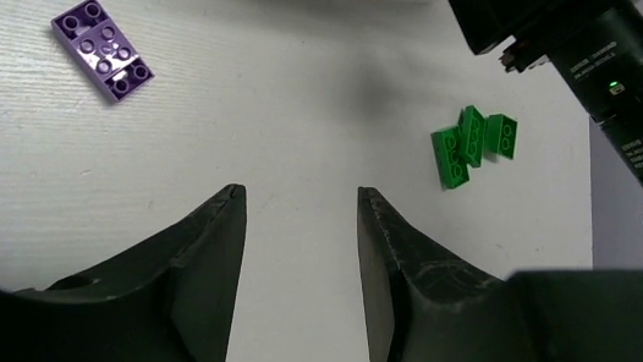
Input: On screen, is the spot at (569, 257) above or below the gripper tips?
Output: below
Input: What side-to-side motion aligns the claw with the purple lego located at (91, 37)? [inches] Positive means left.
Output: 5.6
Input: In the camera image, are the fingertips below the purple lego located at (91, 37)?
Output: yes
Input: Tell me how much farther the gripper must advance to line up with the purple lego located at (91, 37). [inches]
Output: 6.5
